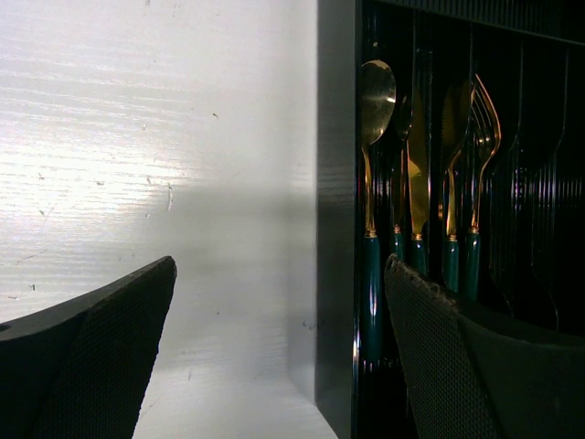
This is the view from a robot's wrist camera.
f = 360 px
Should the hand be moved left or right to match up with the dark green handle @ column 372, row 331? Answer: right
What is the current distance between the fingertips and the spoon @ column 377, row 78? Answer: 12.3 cm
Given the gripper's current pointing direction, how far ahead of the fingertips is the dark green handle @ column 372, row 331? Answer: 0.9 cm
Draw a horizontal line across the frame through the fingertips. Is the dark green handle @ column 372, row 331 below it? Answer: yes
